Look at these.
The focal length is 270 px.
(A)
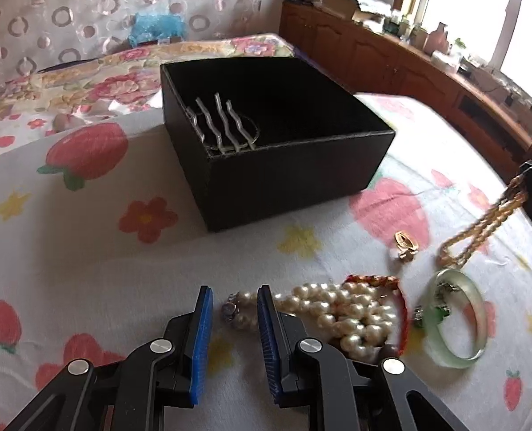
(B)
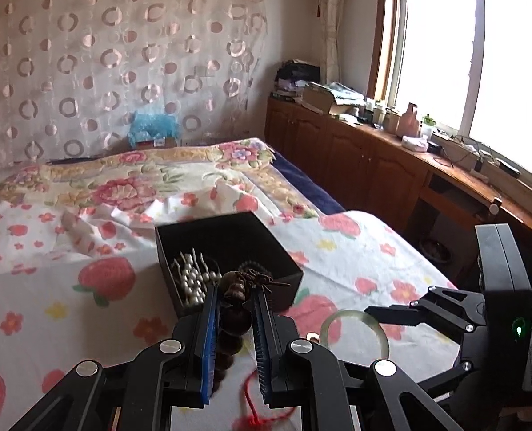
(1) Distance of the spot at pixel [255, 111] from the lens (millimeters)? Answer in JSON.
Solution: {"answer_mm": 2213}
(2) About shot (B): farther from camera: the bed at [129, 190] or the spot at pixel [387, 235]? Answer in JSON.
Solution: {"answer": "bed at [129, 190]"}
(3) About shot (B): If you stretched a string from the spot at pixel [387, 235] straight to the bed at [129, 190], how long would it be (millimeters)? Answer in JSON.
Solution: {"answer_mm": 947}
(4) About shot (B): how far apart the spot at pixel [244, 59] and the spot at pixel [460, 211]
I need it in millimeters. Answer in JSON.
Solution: {"answer_mm": 1810}
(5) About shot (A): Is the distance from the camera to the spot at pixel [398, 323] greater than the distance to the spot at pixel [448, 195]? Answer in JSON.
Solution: {"answer": false}
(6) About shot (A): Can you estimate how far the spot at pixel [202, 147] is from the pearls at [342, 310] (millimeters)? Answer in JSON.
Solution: {"answer_mm": 99}
